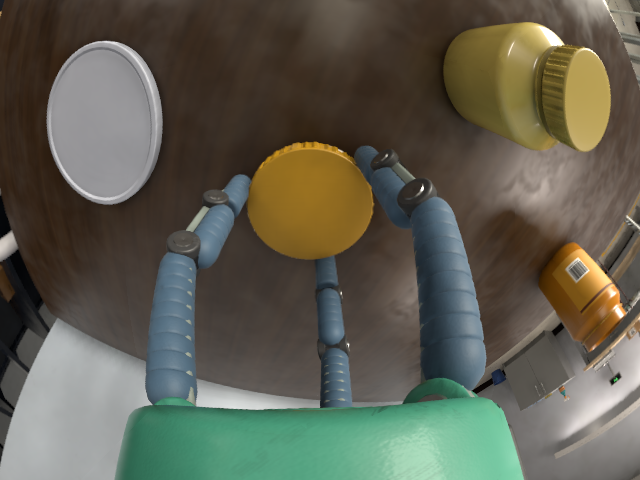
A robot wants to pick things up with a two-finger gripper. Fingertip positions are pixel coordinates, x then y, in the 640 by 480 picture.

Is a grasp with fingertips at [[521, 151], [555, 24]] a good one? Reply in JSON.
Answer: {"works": true}

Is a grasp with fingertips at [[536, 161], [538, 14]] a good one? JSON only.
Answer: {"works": true}

